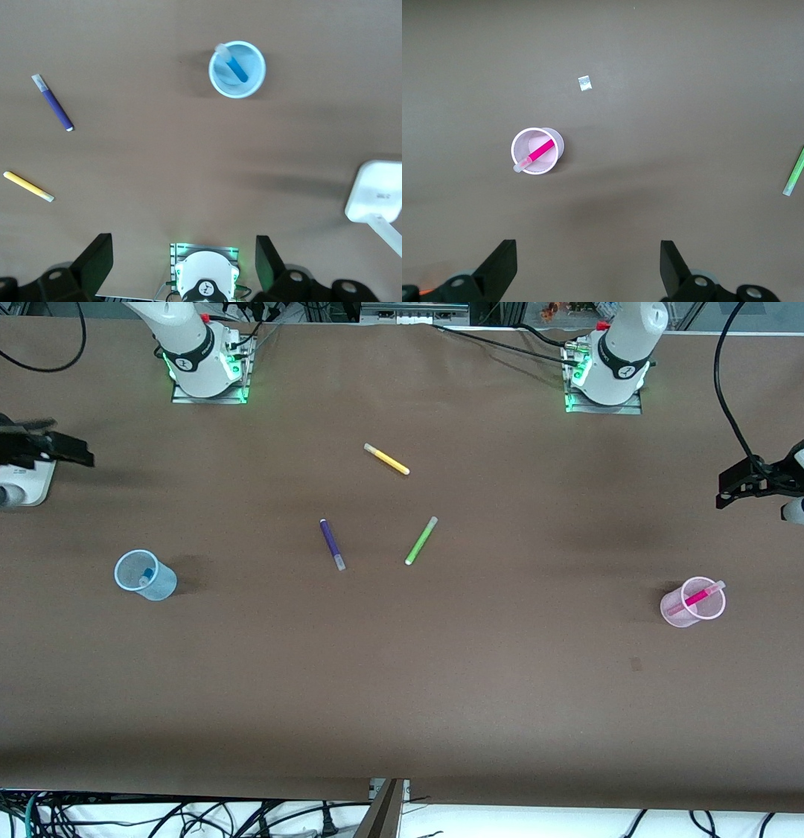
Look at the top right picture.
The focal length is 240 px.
> how much sideways and how much vertical for the gripper to target the cup seen at (557, 146)
No need to be exact. Use a full sentence.
To face the cup seen at (557, 146) head-on, the hand should translate 8 centimeters left and 5 centimeters up.
> how far in front of the tool tip is the marker seen at (541, 151), along the approach
No need to be exact. Use a full sentence.
Along where the gripper points, the separation between its tips and the marker seen at (541, 151) is 33 centimeters.
> Which way should I jog the tool to line it up with the marker seen at (541, 151), left or right? Use a full sentence.
Compared with the jaws, the marker seen at (541, 151) is off to the left.
